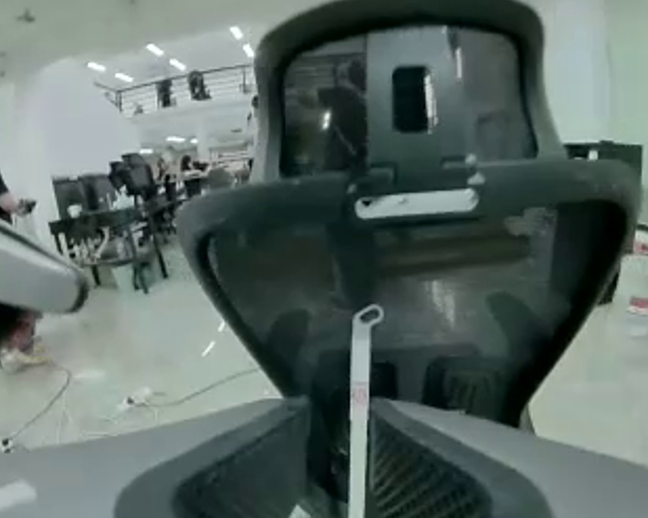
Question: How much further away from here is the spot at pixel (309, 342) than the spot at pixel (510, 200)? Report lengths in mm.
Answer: 178 millimetres

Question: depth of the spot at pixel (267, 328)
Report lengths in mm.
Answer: 406 millimetres

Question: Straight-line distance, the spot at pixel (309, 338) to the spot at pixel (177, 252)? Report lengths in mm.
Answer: 3836 millimetres

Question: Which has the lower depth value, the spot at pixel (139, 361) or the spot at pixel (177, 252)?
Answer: the spot at pixel (139, 361)

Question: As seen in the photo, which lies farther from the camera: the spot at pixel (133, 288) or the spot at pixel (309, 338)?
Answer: the spot at pixel (133, 288)

